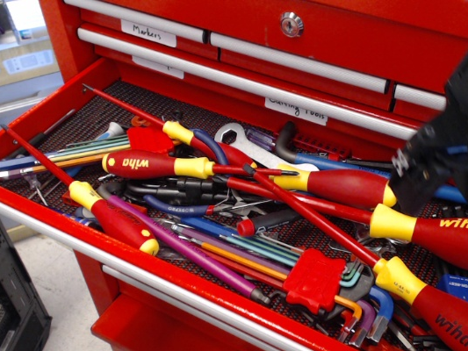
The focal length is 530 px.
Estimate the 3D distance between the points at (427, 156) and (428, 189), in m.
0.020
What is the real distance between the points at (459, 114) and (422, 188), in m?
0.044
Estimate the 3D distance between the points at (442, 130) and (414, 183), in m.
0.035
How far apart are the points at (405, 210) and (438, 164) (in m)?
0.042
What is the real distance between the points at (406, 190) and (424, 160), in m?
0.037
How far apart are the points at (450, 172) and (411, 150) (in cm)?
2.5
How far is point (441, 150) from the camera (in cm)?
28.4
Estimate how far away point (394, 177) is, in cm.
32.2
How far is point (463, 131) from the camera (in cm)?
28.0
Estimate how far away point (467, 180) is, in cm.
35.1
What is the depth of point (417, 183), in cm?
29.4
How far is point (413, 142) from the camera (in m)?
0.292
